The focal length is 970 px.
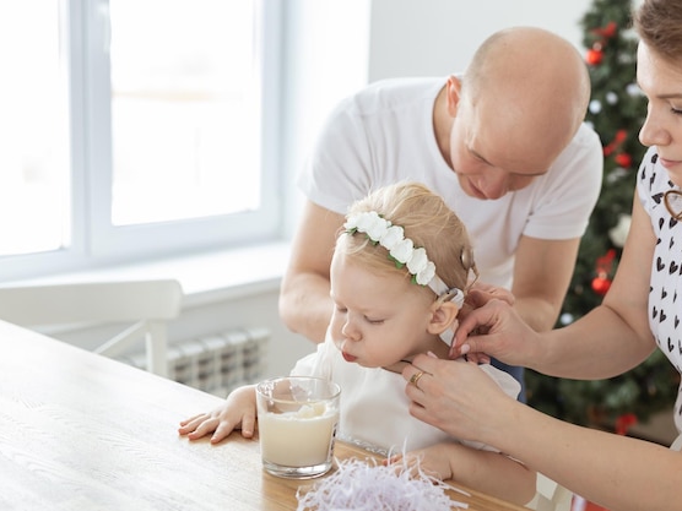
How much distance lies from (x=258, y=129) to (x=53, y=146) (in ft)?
2.96

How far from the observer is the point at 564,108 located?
177 centimetres

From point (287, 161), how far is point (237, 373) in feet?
3.17

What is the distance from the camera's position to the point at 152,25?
336cm

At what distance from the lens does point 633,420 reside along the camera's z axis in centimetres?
354

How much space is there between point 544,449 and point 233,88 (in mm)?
2633

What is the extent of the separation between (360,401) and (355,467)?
328 mm

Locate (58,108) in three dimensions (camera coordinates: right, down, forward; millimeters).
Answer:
(-900, -469, 3095)

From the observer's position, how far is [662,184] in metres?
1.72

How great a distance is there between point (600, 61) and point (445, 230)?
213 centimetres

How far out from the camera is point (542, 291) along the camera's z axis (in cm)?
215

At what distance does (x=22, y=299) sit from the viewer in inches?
84.0

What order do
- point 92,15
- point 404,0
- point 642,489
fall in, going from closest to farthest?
1. point 642,489
2. point 92,15
3. point 404,0

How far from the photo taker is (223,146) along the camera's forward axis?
3725 millimetres

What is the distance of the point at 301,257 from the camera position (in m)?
2.12

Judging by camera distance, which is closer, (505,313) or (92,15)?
(505,313)

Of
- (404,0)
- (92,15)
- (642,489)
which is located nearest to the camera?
(642,489)

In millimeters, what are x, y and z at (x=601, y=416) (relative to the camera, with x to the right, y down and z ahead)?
(989, 610, 3654)

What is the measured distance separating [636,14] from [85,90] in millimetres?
2110

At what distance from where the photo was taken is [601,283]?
3395 mm

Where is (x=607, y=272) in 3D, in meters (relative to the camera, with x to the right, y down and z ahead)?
(0.94, 0.06, 3.40)

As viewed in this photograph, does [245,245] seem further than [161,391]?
Yes

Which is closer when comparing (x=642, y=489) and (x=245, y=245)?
(x=642, y=489)
